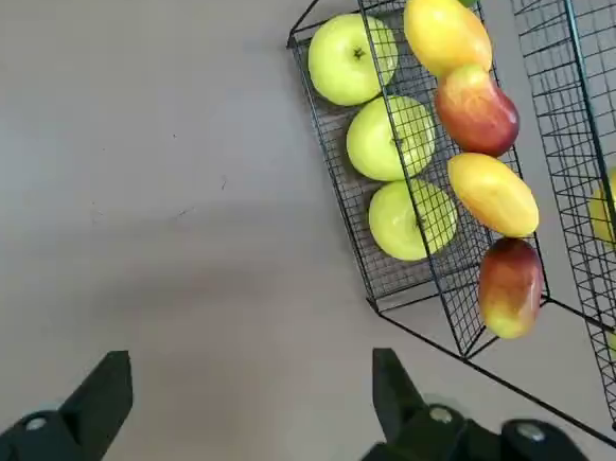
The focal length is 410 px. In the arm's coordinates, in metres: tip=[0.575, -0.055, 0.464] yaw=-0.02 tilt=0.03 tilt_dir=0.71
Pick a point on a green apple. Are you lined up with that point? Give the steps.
Green apple: pixel (344, 74)
Going straight down, the gripper lands at: (266, 216)
Error right in the picture ≈ 0.094 m
Error up in the picture ≈ 0.182 m
Picture right, in the arm's axes = (cos(yaw), sin(yaw)) = (cos(-0.02), sin(-0.02)) = (1.000, -0.020)
Picture up, in the arm's axes = (-sin(yaw), cos(yaw)) = (0.020, 1.000)
Move = error right · picture right + error up · picture up = 0.094 · (1.000, -0.020) + 0.182 · (0.020, 1.000) = (0.098, 0.180) m
New position = tip + move = (0.575, -0.055) + (0.098, 0.180) = (0.673, 0.125) m
Length of the move = √(0.098² + 0.180²) = 0.205 m
Lined up (within 0.02 m)? 0.205 ≥ 0.02, so no
